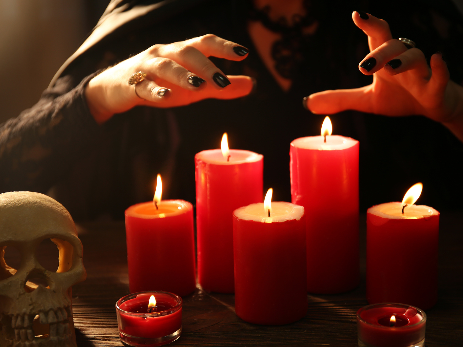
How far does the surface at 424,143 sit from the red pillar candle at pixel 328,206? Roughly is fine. 36cm
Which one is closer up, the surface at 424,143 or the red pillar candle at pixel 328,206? The red pillar candle at pixel 328,206
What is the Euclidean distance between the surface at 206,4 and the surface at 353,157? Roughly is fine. 35cm
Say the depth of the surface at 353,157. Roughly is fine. 68cm
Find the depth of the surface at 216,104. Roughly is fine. 96cm
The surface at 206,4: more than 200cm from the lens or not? No
